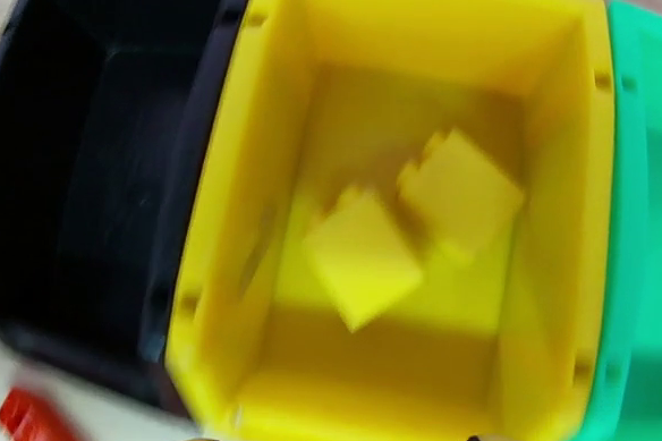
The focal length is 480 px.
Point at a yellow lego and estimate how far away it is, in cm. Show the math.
Pixel: (365, 262)
Endpoints: (333, 209), (391, 305)
Span in the image = sqrt((391 - 333)**2 + (305 - 209)**2) = 112 px
Physical span ~ 3.7 cm
Distance = focal length * physical span / span in the image = 480 * 3.7 / 112 = 15.9 cm
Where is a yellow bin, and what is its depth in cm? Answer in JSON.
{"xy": [302, 303], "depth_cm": 20.1}
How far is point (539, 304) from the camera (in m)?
0.149
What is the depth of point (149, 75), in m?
0.224
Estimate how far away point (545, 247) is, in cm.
15.1
